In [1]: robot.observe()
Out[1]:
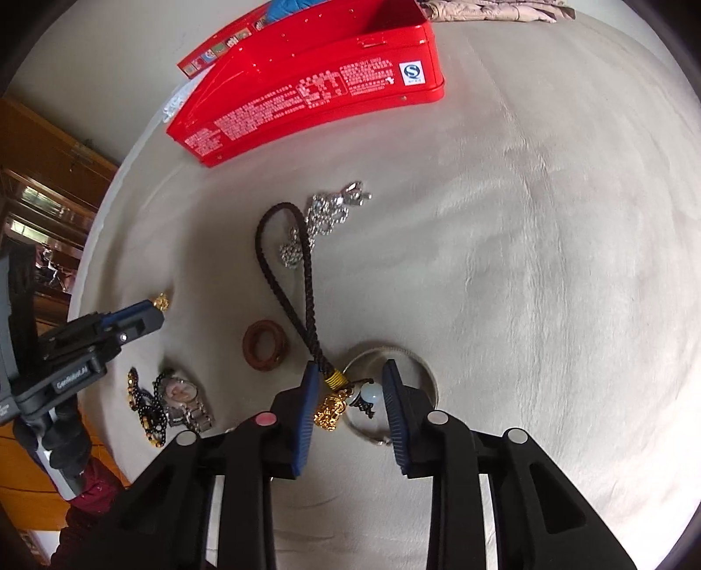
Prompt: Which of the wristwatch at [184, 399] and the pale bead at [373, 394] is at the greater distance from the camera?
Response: the wristwatch

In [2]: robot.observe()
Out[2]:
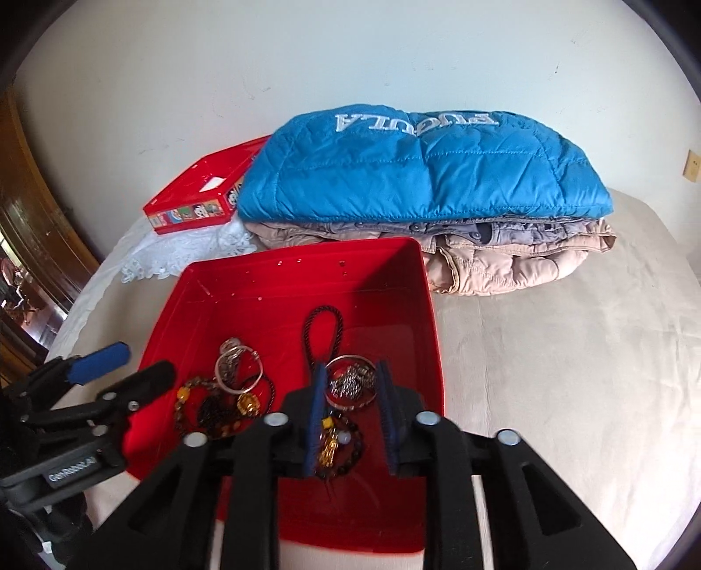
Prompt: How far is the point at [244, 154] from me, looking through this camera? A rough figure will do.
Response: 52 cm

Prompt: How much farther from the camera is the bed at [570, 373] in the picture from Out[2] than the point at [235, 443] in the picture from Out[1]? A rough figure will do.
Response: 12 cm

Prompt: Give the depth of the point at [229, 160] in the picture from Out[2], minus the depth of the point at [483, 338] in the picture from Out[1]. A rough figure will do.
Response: 43 cm

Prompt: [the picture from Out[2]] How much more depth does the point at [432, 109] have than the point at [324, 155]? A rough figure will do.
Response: 11 cm

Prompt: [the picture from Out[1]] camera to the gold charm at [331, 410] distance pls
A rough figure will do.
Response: 12 cm

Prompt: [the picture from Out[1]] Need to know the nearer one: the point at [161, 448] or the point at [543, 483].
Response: the point at [543, 483]

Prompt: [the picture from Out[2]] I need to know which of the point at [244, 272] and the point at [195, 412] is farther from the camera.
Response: the point at [244, 272]

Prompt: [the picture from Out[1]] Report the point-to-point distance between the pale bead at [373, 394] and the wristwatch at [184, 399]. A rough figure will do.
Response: 13 cm

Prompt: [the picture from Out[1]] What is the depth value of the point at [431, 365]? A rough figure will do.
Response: 12 cm

